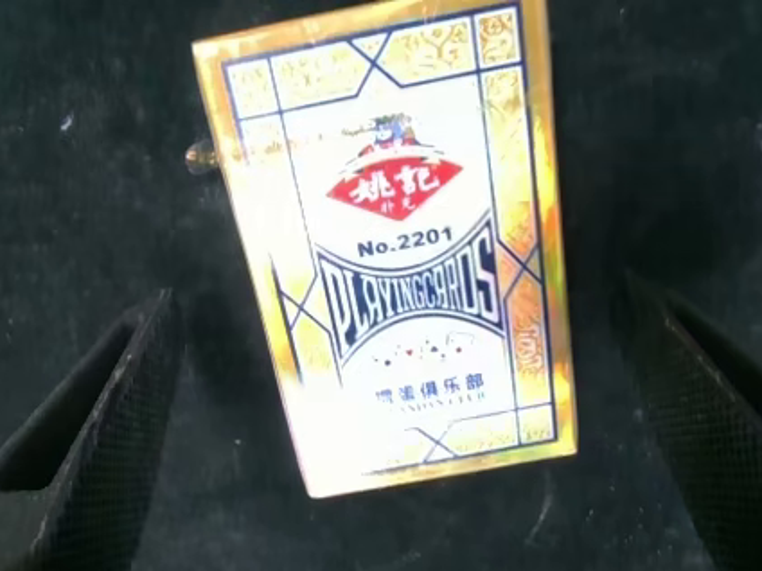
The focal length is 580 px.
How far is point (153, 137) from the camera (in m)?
0.12
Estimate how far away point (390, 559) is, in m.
0.16
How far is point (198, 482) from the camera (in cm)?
14.9
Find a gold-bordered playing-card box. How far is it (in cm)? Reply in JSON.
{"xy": [398, 243], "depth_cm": 11.1}
